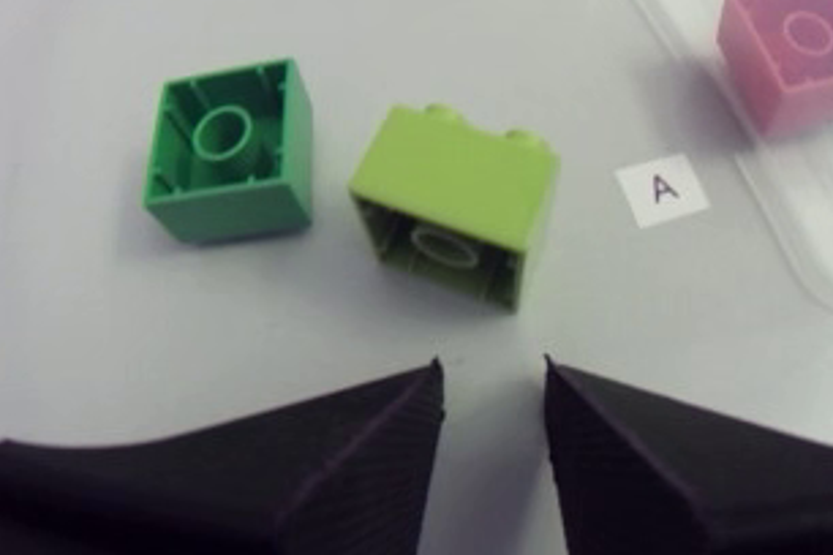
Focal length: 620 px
- Suppose a caption reads 'the green brick at [230, 156] appears on the right side of the lime-green brick at [453, 180]'. Is the caption in error?
A: no
B: yes
- B
- Suppose the image were accidentally flipped horizontally. Would the lime-green brick at [453, 180] then show up to the right or left of the green brick at [230, 156]?
A: right
B: left
- B
